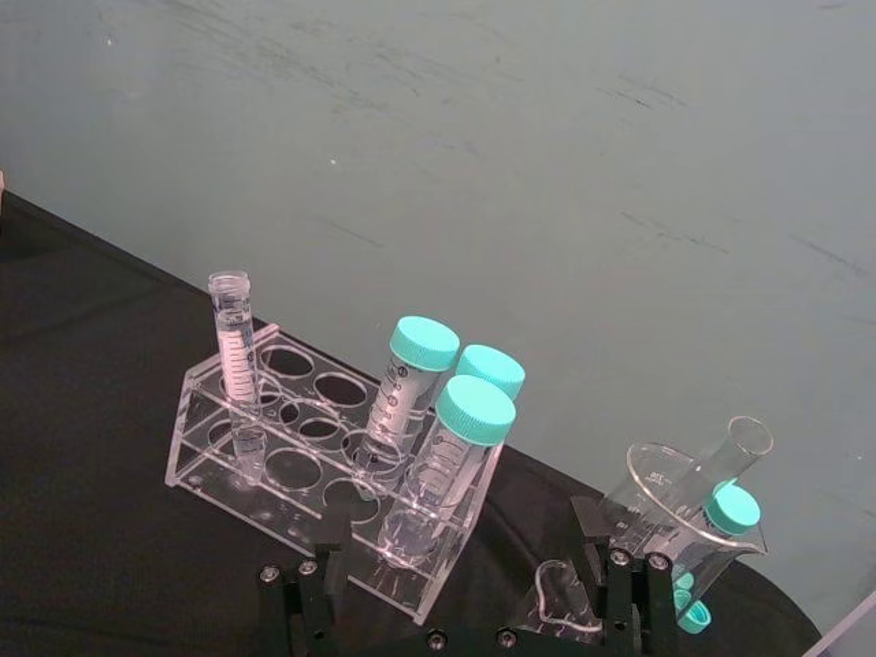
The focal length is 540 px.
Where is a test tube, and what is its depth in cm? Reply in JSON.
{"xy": [229, 286], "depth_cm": 24.9}
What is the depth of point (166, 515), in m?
0.270
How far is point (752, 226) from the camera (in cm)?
63.0
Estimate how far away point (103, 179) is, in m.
0.877
